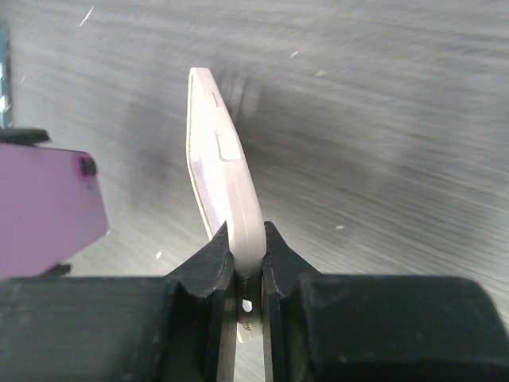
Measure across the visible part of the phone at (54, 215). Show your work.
Physical size ≈ 7.3 cm
Edge pixels: (54, 149), (54, 266)
Apparent size = 266 - 149 = 117 px
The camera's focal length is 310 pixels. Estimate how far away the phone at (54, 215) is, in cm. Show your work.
Distance from the camera = focal length × physical size / apparent size = 310 × 7.3 / 117 = 19.3 cm
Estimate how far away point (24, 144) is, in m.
0.173
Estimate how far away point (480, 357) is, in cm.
2.9
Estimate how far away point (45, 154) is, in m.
0.189
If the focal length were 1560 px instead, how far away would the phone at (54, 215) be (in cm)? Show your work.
Distance from the camera = focal length × physical size / apparent size = 1560 × 7.3 / 117 = 97.3 cm
